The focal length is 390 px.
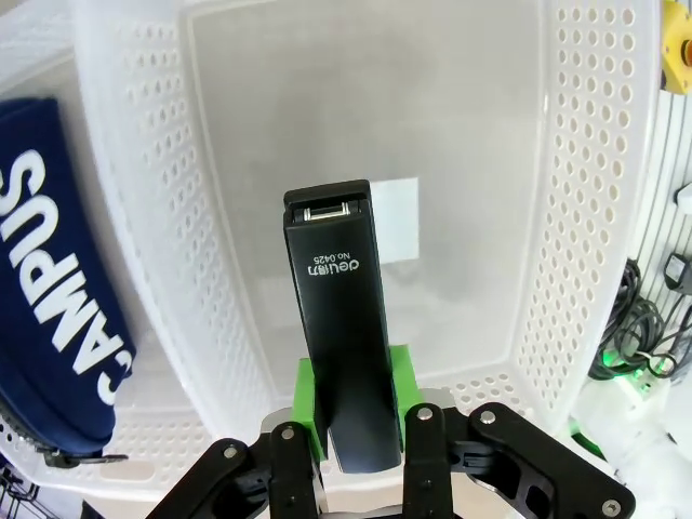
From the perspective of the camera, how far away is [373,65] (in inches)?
6.80

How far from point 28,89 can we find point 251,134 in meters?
0.135

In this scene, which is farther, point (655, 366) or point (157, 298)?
point (655, 366)

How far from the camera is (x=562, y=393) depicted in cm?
22.2

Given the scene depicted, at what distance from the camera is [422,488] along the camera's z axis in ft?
0.250

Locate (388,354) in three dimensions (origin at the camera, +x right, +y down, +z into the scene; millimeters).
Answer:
(14, 30, 129)

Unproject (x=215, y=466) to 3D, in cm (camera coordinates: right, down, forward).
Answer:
(-3.5, 5.3, 9.1)

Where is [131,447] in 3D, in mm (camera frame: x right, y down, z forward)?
(-168, 141, 251)

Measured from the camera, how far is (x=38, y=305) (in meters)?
0.151

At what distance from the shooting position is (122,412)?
0.273 m

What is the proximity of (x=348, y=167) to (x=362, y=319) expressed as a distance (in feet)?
0.329

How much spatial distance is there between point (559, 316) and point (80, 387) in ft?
0.930

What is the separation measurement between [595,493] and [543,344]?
7.54 inches

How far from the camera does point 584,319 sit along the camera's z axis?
194mm

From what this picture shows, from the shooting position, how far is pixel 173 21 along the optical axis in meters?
0.140

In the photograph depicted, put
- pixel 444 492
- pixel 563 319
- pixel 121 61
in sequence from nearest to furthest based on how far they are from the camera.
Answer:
1. pixel 444 492
2. pixel 121 61
3. pixel 563 319

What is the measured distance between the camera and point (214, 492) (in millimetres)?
84

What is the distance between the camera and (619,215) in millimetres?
155

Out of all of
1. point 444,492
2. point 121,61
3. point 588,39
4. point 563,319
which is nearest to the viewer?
point 444,492

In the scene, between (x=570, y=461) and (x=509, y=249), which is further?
(x=509, y=249)

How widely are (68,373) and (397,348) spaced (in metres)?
0.172

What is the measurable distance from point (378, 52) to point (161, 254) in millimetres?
134

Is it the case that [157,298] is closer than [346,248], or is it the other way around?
[346,248]
